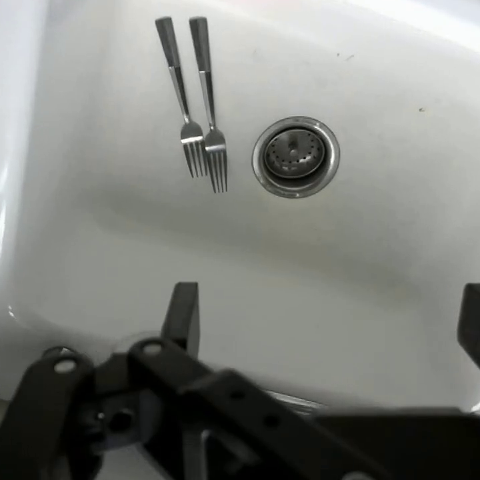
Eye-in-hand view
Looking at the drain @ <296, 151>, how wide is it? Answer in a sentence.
The drain @ <296, 151> measures 4.4 in across.

